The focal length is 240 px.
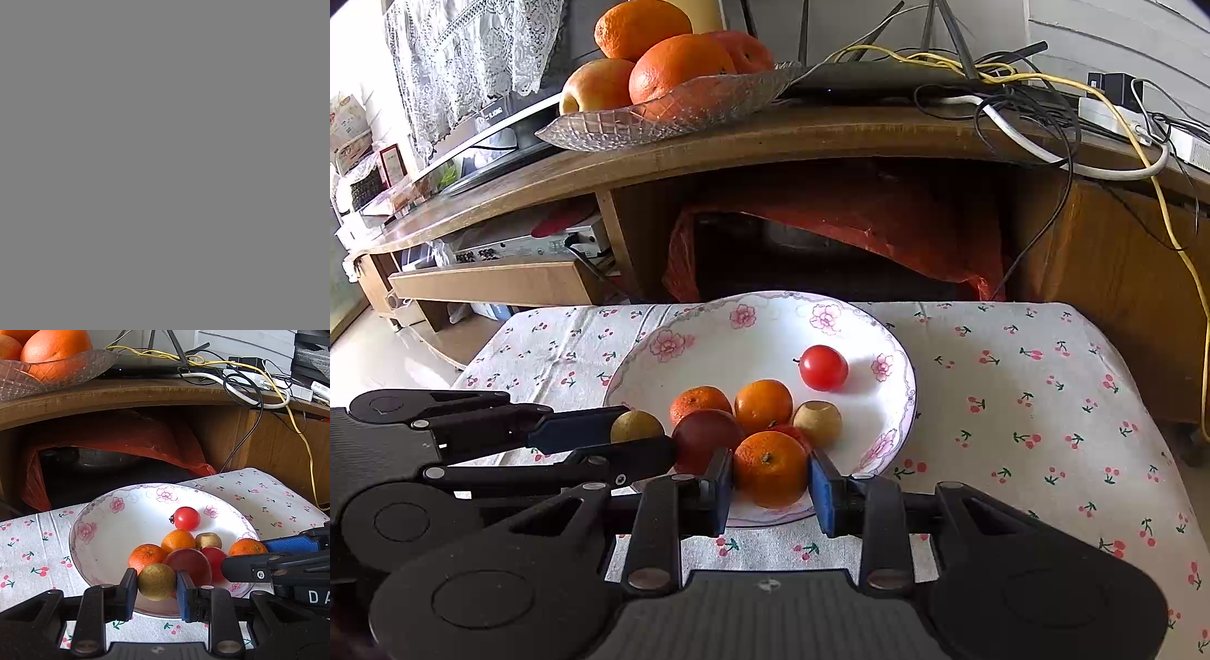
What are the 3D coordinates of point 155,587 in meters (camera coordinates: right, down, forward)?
(-0.005, 0.055, 0.136)

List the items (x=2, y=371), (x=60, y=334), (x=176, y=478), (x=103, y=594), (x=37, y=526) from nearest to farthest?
(x=103, y=594) < (x=2, y=371) < (x=60, y=334) < (x=37, y=526) < (x=176, y=478)

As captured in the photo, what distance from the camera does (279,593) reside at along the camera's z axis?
0.322 ft

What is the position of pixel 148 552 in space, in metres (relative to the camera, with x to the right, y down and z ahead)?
(-0.014, 0.048, 0.195)

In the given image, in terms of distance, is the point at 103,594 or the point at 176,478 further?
the point at 176,478

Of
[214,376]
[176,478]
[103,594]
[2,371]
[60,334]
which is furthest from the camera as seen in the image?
[176,478]

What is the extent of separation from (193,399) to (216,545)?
0.201m

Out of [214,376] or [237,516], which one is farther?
[214,376]

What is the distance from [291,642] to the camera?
5.3 centimetres

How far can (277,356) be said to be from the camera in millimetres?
664

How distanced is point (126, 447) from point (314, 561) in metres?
0.311

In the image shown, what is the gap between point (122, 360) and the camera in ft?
1.273

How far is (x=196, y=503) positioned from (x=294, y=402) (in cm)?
30.8

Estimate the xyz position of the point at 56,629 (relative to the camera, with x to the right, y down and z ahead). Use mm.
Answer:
(-38, 46, 68)

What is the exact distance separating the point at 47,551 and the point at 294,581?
220 mm

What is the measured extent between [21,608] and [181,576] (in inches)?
3.47

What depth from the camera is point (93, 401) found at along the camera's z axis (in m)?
0.252

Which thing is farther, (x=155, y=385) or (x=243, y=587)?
(x=155, y=385)

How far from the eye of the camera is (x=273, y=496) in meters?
0.354

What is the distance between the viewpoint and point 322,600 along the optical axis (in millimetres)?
77

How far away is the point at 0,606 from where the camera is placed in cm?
15.6

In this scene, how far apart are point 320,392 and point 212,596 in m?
0.744

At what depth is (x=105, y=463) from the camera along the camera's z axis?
0.393 meters
